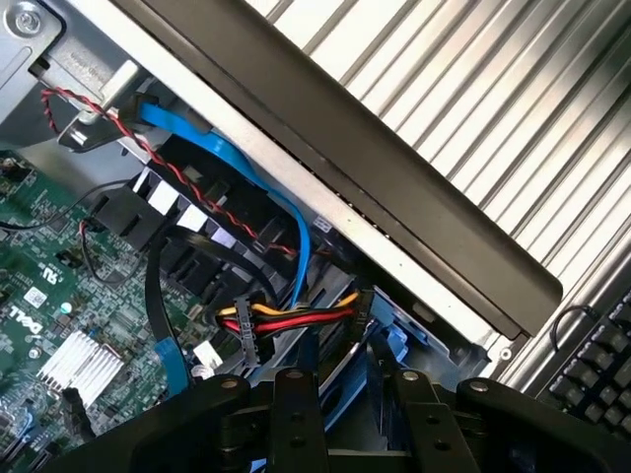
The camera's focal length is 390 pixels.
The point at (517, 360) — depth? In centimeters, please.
It's roughly 35.9 centimeters from the lens.
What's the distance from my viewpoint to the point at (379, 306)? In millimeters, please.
It's roughly 172 millimeters from the lens.
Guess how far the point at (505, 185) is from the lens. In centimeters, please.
The camera is 35.1 centimeters from the point at (505, 185).
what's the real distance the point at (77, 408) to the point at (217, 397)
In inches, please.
I'd say 7.8 inches.
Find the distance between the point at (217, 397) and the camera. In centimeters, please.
It's about 9.4 centimeters away.
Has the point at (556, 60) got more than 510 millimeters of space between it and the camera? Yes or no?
No
